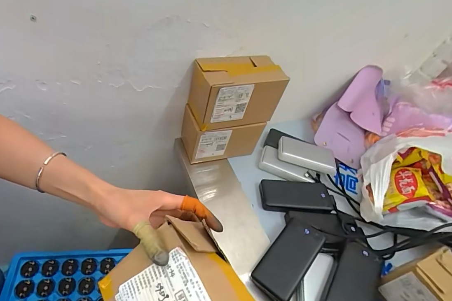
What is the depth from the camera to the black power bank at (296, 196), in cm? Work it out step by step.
Opposite edges: (260, 195), (333, 200)
True span parallel to the image plane ≈ 17.3 cm
Span in the image = sqrt((333 - 260)^2 + (200 - 195)^2) = 73 px
Focal length ≈ 260 px
Distance from the camera = focal length * true span / span in the image = 260 * 17.3 / 73 = 61.6 cm
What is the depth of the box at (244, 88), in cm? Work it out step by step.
Opposite edges: (189, 92), (283, 92)
True span parallel to the image plane ≈ 21.0 cm
Span in the image = 283 - 189 = 94 px
Distance from the camera = focal length * true span / span in the image = 260 * 21.0 / 94 = 58.1 cm
